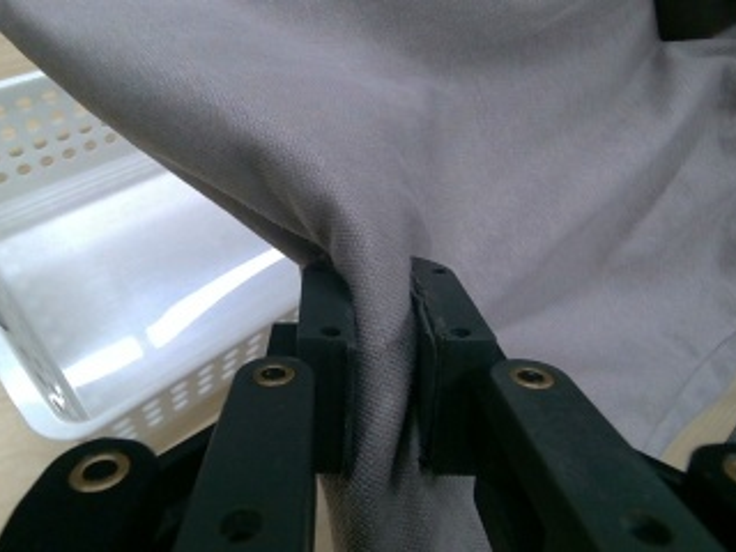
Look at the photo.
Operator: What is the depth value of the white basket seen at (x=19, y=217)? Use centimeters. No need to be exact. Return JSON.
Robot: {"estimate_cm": 31}
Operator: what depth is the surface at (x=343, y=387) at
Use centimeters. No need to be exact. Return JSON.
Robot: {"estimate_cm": 8}
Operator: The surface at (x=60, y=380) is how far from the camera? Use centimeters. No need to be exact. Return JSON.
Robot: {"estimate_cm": 27}
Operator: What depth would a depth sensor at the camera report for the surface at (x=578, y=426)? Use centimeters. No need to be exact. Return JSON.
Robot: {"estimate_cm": 6}
